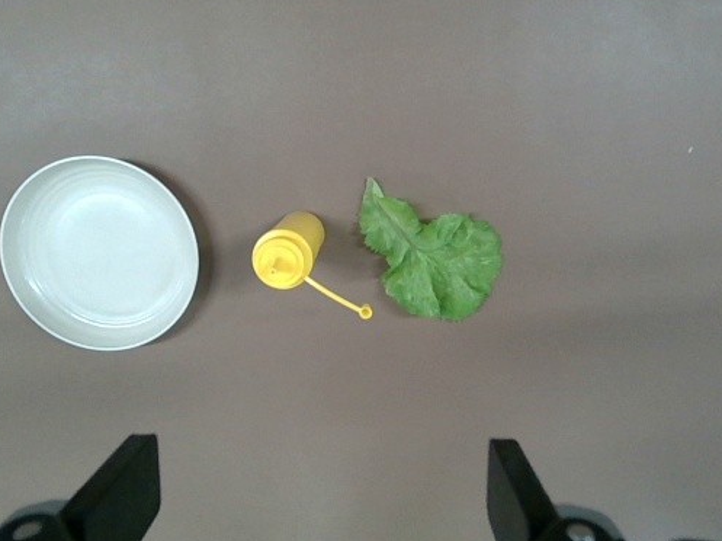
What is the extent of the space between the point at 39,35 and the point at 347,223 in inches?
13.72

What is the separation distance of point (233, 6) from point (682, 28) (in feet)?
1.411

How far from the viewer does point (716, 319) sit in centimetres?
59.1

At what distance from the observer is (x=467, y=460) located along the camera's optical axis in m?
0.633

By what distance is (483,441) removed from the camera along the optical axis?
62.7cm

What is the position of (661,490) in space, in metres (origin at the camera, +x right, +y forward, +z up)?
(0.340, 0.639, -0.249)

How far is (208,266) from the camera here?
22.99 inches

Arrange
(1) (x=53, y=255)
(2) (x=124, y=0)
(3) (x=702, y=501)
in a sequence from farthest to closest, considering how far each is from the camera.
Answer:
(3) (x=702, y=501) → (1) (x=53, y=255) → (2) (x=124, y=0)

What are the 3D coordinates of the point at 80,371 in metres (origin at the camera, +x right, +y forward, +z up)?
(-0.304, 0.613, -0.109)

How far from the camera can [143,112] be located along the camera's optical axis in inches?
21.55

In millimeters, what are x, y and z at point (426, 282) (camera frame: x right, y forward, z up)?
(65, 563, -12)

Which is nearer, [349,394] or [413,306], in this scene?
[413,306]

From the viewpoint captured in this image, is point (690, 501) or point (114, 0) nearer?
point (114, 0)

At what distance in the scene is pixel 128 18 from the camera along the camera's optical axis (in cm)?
52.6

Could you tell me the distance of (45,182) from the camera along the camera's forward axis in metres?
0.547

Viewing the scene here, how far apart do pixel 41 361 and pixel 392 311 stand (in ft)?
1.258

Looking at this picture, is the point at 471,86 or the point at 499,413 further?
the point at 499,413

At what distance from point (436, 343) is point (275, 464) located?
0.744ft

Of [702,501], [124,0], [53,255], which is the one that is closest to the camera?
[124,0]

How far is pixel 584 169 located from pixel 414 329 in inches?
9.34

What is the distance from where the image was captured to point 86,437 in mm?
631

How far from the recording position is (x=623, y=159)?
55.3 cm

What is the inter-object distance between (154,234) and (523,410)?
43.4cm
